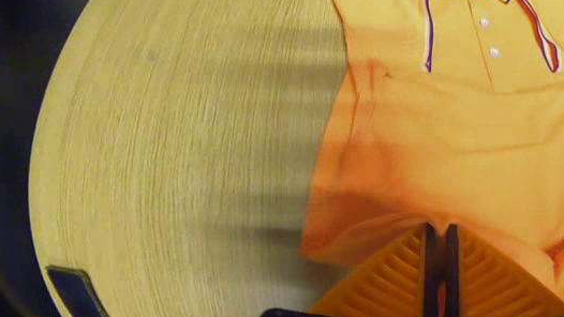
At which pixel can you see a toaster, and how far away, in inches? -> Toaster not found.
Where along the depth axis is the pale wood-grain table at (x=184, y=125), counting from the camera? -> About 12.7 inches.
What's the camera depth reading for the point at (x=194, y=202)? -> About 11.8 inches.
